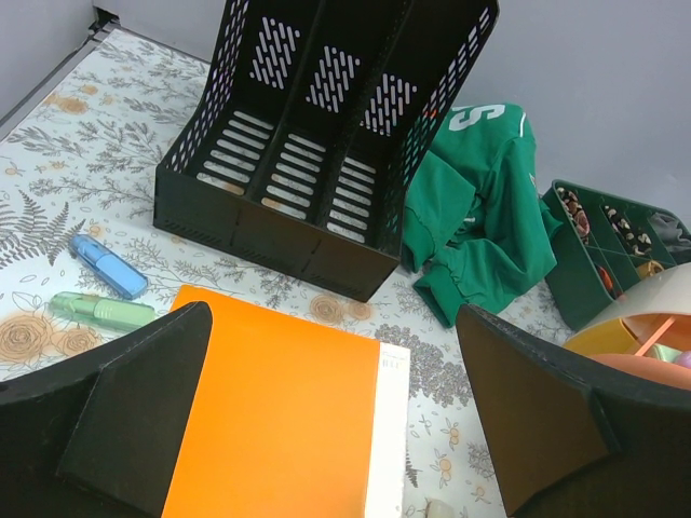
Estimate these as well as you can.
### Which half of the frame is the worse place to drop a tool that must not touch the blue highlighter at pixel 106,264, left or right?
left

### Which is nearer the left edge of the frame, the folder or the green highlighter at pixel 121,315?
the green highlighter

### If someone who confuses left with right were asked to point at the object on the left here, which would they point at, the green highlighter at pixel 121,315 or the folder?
the folder

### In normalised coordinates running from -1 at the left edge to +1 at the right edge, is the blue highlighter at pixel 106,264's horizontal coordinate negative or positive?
negative

